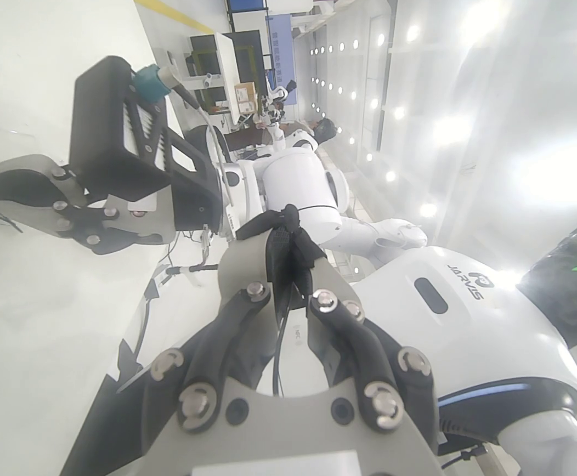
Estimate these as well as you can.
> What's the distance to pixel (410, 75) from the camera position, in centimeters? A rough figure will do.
483cm.
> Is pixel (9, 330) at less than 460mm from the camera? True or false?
True.
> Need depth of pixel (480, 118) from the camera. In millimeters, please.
3749mm.
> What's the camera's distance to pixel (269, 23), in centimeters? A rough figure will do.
527cm.
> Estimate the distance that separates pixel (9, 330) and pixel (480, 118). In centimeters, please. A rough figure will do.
520cm.
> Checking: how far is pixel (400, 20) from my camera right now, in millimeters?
4848mm.
